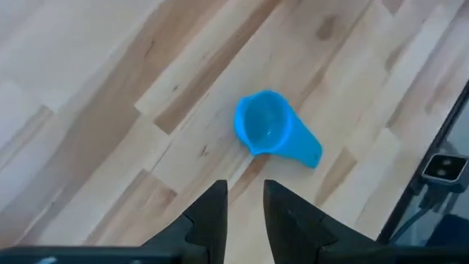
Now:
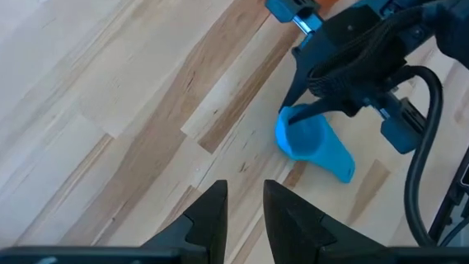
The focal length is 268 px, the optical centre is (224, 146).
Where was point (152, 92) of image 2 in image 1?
[102, 60]
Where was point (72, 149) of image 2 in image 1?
[0, 122]
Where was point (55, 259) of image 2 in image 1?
on the gripper
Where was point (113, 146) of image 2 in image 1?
[52, 120]
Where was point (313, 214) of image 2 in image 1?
on the gripper
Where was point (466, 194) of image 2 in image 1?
[426, 185]
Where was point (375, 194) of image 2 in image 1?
[340, 183]
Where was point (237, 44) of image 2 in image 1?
[206, 11]
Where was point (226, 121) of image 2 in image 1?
[187, 99]
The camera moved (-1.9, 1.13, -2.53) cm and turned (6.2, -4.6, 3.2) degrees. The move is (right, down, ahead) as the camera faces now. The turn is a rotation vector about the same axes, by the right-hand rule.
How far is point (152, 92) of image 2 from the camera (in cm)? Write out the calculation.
Match in image 1: (102, 60)
Lens distortion: small
Without the rotation = (102, 60) rotated by (-6.2, 4.6, -3.2) degrees = (126, 99)
Shift in x = 126 − 152 = -26 px
Pixels from centre = 126 − 224 = -98 px
Depth = (focal length × move right − pixels from centre × move ahead) / shift = (268 × (-1.9) − (-98) × (-2.53)) / (-26) = (-509.2 − 247.94) / (-26) = -757.14 / (-26) = 29.1 cm
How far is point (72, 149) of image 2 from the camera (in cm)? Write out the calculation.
Match in image 1: (0, 122)
Lens distortion: small
Without the rotation = (0, 122) rotated by (-6.2, 4.6, -3.2) degrees = (34, 163)
Shift in x = 34 − 72 = -38 px
Pixels from centre = 34 − 224 = -190 px
Depth = (focal length × move right − pixels from centre × move ahead) / shift = (268 × (-1.9) − (-190) × (-2.53)) / (-38) = (-509.2 − 480.7) / (-38) = -989.9 / (-38) = 26.1 cm
